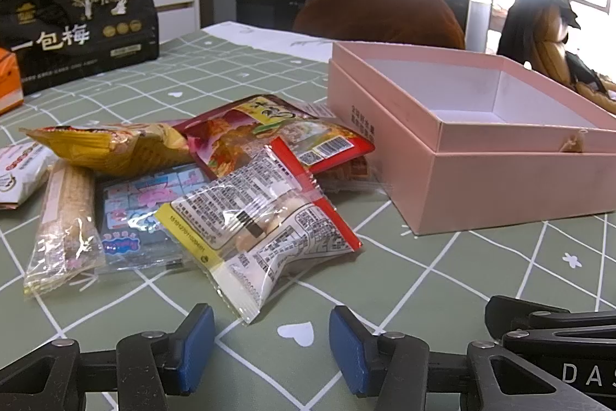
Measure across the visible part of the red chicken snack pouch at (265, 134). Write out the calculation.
Actual size ≈ 10.7 cm
Edges: (187, 137), (354, 132)
Apparent size = √((354 - 187)² + (137 - 132)²) = 167 px
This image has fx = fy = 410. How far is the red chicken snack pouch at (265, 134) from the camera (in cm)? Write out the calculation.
Distance from the camera = focal length × actual size / apparent size = 410 × 10.7 / 167 = 26.3 cm
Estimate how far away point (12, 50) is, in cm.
42.3
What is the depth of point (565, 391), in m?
0.06
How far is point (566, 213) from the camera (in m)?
0.23
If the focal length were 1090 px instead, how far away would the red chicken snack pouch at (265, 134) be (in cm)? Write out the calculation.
Distance from the camera = focal length × actual size / apparent size = 1090 × 10.7 / 167 = 69.8 cm
